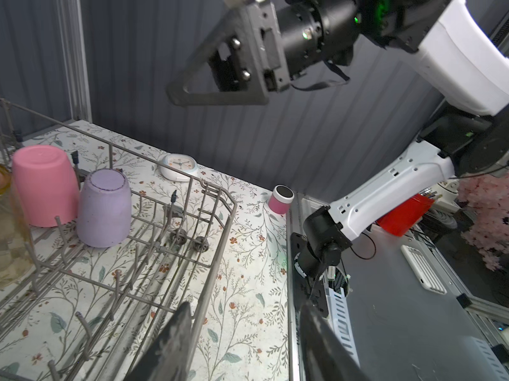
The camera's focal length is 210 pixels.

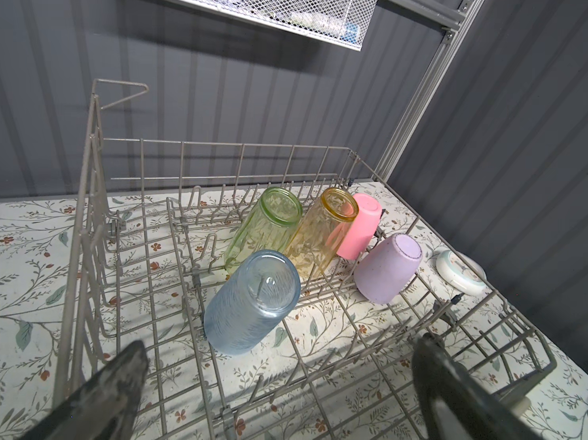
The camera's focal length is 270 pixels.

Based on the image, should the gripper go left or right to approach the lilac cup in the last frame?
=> right
